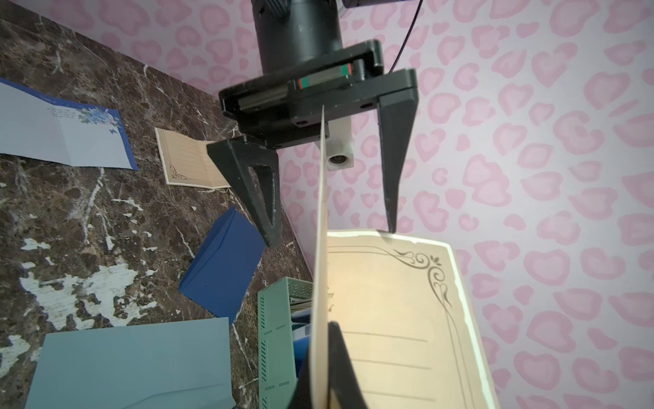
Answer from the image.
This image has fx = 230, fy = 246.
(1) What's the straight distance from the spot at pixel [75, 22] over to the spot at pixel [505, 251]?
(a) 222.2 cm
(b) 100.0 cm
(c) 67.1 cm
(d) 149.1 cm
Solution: b
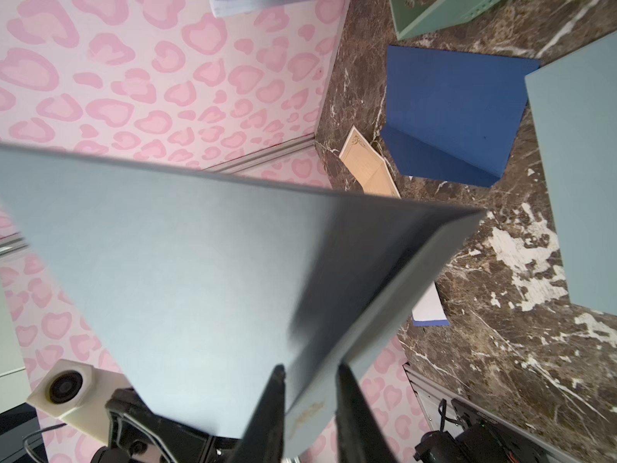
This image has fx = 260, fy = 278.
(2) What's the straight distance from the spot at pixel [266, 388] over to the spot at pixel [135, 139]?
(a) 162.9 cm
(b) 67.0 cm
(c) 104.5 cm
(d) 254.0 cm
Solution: b
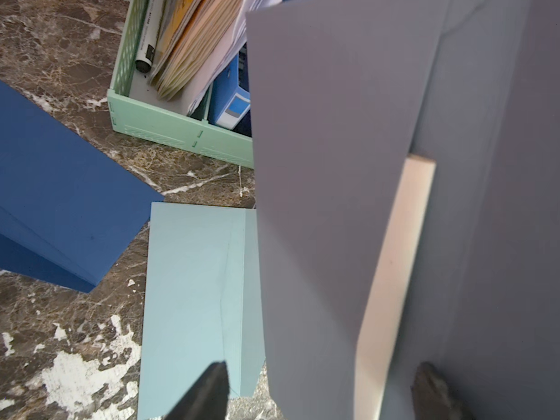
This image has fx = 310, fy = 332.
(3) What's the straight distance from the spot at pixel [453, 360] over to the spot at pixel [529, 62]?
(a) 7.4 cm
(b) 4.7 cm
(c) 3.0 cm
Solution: a
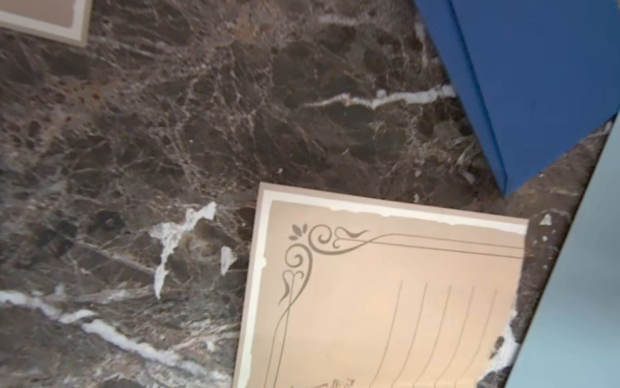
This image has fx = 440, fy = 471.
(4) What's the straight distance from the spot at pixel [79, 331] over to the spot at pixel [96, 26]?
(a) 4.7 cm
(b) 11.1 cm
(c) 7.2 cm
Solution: b
